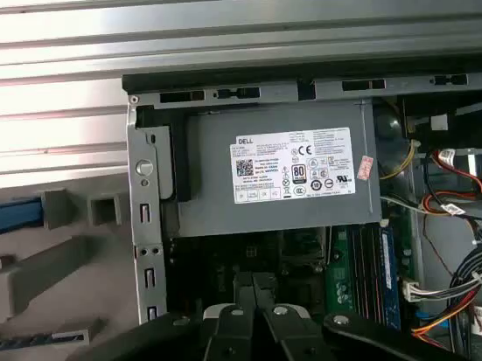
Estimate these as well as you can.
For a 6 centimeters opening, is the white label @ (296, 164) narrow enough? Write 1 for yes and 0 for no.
1
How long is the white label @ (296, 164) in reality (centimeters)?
7.7 centimeters
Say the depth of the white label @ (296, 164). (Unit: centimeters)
22.0 centimeters
